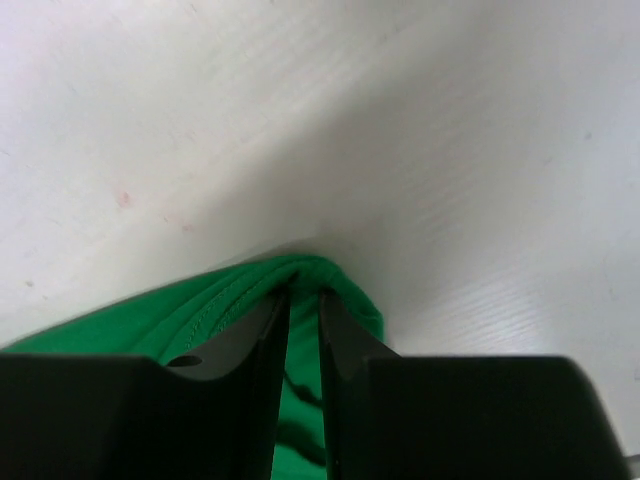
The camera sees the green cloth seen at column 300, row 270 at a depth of 140 millimeters.
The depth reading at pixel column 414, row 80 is 103 millimeters.
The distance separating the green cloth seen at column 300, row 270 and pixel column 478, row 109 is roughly 76 millimeters.
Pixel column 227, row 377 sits 62 millimeters from the camera.
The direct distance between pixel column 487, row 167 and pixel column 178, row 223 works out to 102 millimeters.
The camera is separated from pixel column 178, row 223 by 133 millimeters.
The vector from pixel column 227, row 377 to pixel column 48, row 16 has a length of 100 millimeters.
